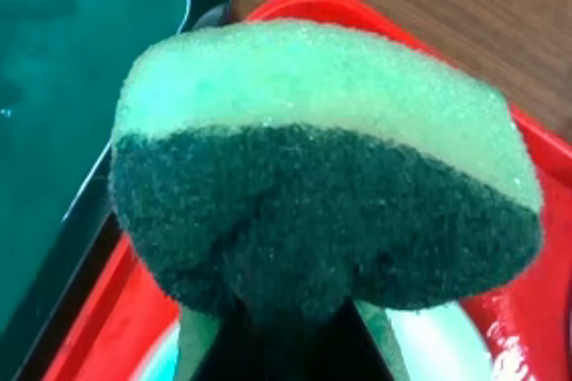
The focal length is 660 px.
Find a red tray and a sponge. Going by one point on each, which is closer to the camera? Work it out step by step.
Red tray: at (520, 315), depth ≈ 34.2 cm
Sponge: at (325, 183), depth ≈ 7.3 cm
Depths: 7.3 < 34.2
Closer: sponge
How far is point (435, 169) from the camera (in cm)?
7.4
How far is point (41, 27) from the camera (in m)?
0.268
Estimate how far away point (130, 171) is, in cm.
7.3
